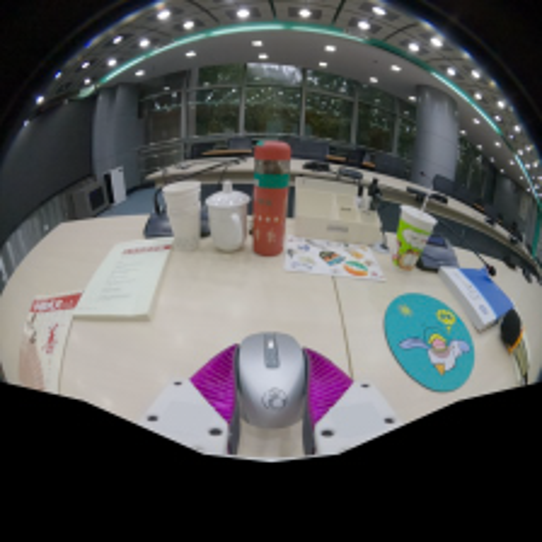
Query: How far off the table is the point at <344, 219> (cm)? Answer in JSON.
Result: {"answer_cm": 5.2}
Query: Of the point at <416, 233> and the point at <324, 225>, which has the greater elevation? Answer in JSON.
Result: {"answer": "point at <416, 233>"}
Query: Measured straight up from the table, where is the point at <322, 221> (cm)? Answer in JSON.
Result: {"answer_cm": 4.8}
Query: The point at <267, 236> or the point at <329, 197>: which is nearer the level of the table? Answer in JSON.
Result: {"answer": "point at <267, 236>"}
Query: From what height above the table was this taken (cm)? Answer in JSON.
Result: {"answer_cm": 23.3}
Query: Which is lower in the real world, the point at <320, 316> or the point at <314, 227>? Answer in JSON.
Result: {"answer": "point at <320, 316>"}
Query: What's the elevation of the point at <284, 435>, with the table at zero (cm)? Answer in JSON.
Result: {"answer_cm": 0.0}
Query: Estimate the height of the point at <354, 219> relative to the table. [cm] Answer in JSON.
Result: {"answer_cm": 5.4}
